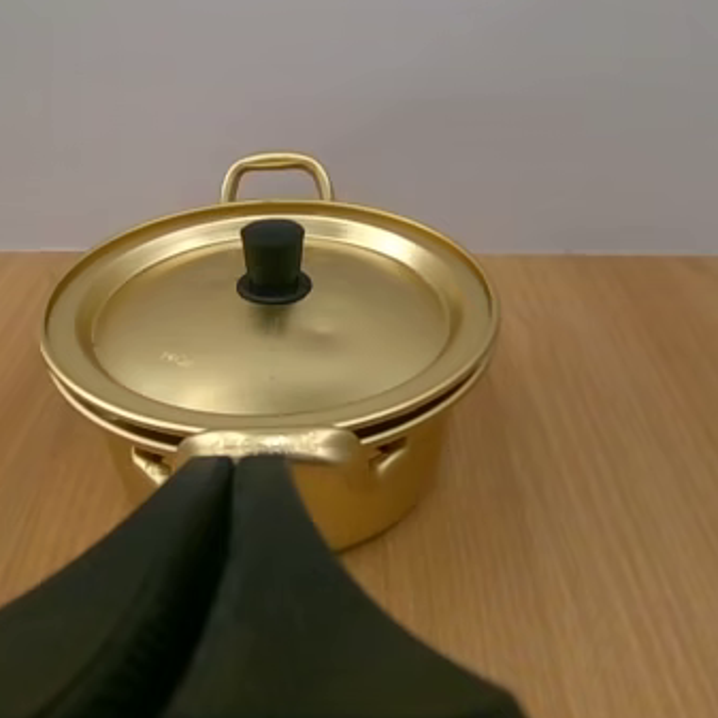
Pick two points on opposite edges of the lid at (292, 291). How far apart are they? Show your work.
Real size ≈ 15.8 cm
Opposite edges: (50, 300), (486, 284)
Size in pixels = sqrt((486 - 50)^2 + (300 - 284)^2) = 436 px
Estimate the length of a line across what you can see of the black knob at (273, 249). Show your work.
Real size ≈ 3.0 cm
Opposite edges: (273, 220), (273, 303)
Size in pixels = 303 - 220 = 83 px
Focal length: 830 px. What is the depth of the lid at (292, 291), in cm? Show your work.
Depth = focal length * real size / size in pixels = 830 * 15.8 / 436 = 30.1 cm
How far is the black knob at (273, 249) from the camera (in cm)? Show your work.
Depth = focal length * real size / size in pixels = 830 * 3.0 / 83 = 30.0 cm
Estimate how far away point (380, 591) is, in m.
0.278
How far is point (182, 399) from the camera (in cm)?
24.8
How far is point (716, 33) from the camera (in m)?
0.427
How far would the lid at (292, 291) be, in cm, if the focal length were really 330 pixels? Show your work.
Depth = focal length * real size / size in pixels = 330 * 15.8 / 436 = 12.0 cm
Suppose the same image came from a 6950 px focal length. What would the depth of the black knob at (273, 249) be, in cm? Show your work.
Depth = focal length * real size / size in pixels = 6950 * 3.0 / 83 = 251.2 cm
